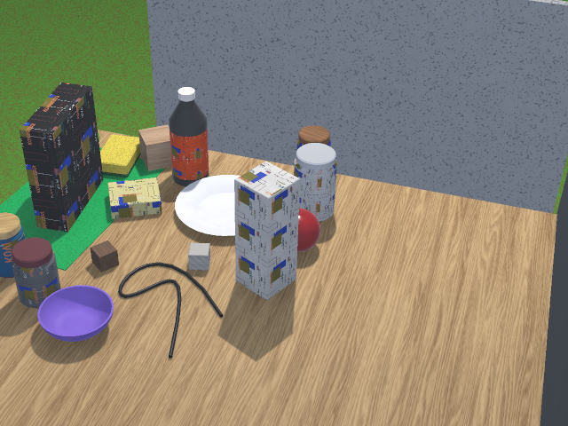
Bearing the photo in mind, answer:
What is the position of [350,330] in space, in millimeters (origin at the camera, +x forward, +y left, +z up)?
(1357, -102, -182)

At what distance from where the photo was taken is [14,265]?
4.393ft

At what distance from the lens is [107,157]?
1.673m

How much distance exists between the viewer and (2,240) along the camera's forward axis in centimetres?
138.8

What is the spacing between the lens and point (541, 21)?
5.704ft

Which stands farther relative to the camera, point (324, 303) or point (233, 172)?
point (233, 172)

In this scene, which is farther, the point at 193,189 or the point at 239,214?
the point at 193,189

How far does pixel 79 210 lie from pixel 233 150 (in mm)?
639

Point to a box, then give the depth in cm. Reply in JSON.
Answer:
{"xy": [62, 155], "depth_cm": 146.4}

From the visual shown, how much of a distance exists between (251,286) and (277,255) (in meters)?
0.082

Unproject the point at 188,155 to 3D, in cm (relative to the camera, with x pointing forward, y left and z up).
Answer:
(161.2, 17.5, 10.5)

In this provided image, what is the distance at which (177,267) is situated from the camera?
4.785 ft

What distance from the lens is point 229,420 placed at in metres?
1.212

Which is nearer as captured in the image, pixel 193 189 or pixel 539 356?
pixel 539 356

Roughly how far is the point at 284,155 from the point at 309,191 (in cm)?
58.9

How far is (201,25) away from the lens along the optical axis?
6.450ft

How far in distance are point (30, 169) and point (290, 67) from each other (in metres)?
0.708

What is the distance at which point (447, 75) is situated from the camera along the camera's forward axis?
1.864m
